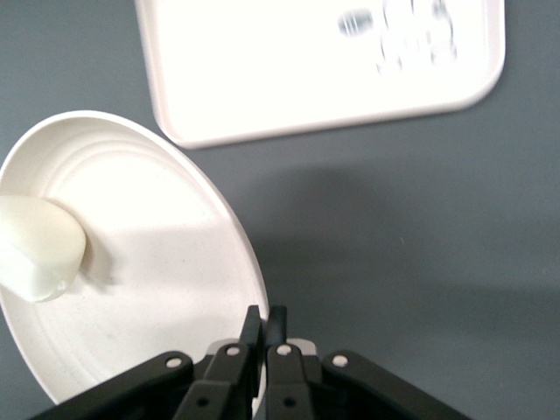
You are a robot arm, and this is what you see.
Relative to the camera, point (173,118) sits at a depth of thirty-five centimetres.
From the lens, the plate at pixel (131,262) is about nineteen centimetres away.
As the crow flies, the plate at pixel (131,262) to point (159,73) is twenty-four centimetres.
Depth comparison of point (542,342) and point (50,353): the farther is point (542,342).
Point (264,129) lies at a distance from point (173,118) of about ten centimetres.
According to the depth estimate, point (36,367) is twenty-one centimetres from the camera.
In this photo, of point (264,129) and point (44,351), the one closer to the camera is point (44,351).
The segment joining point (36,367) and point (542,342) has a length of thirty-eight centimetres.
